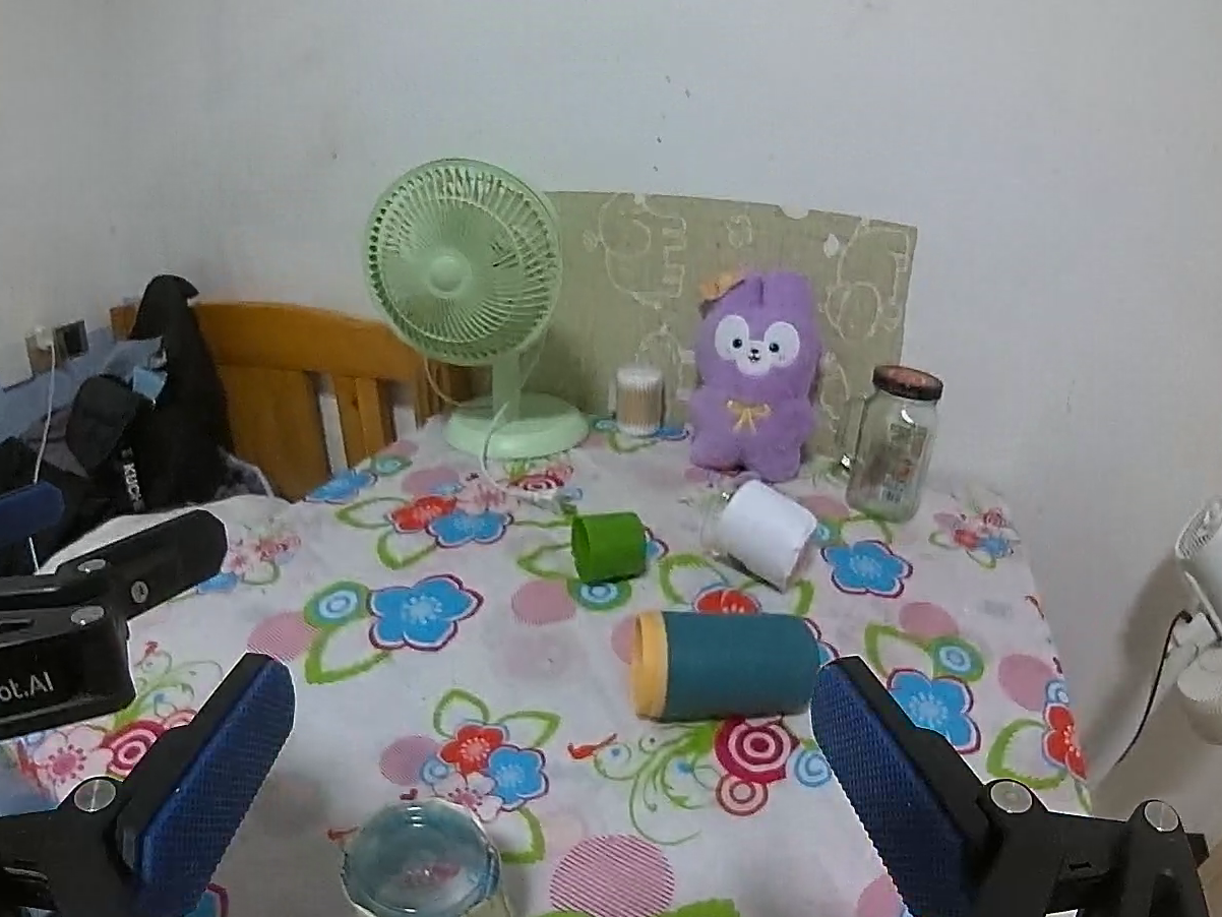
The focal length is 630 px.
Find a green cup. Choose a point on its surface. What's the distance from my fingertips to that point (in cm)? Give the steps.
Where the fingertips would meet: at (556, 656), depth ≈ 12.9 cm
Green cup: at (609, 546), depth ≈ 46.3 cm
Forward = object depth - fingertip depth = 46.3 - 12.9 = 33.4 cm
Right of the fingertips ≈ 4.2 cm
Down from the fingertips ≈ 1.0 cm
Straight-line distance = sqrt(forward^2 + right^2 + down^2) = sqrt(33.4^2 + 4.2^2 + 1.0^2) = 33.7 cm
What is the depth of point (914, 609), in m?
0.432
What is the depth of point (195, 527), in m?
0.144
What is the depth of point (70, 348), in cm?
110.9
